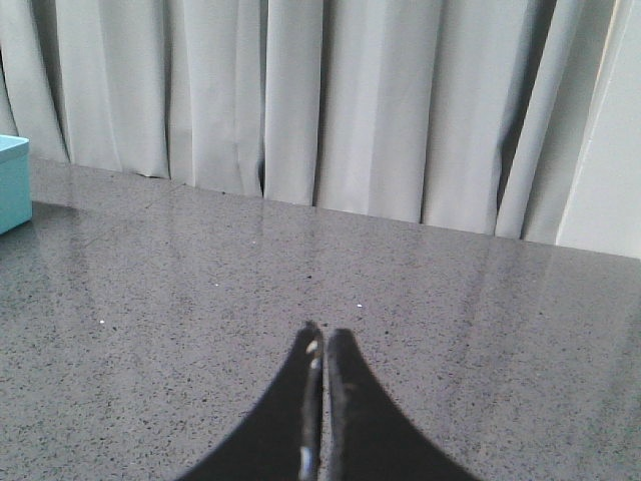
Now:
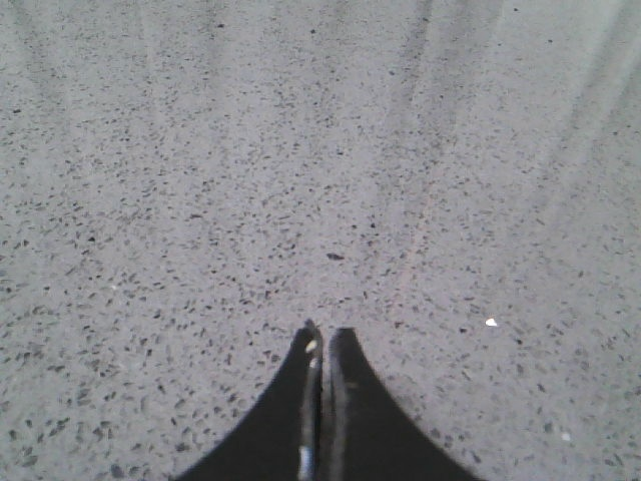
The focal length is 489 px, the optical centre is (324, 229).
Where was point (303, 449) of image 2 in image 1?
on the gripper
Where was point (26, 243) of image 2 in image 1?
out of view
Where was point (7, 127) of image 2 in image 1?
[198, 414]
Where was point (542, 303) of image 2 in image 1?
out of view
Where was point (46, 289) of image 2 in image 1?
out of view
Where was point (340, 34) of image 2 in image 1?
[405, 336]
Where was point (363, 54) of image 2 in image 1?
[420, 357]
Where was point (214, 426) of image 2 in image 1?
out of view
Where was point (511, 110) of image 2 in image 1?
[523, 422]
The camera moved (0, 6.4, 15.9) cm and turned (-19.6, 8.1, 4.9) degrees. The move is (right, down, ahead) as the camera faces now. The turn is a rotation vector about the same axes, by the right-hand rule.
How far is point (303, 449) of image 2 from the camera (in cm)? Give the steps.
Match in image 1: it moves with the camera, so can't triangulate
Depth: about 6.8 cm
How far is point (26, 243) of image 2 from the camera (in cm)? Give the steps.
Match in image 1: out of view, so can't triangulate
Depth: about 17.1 cm
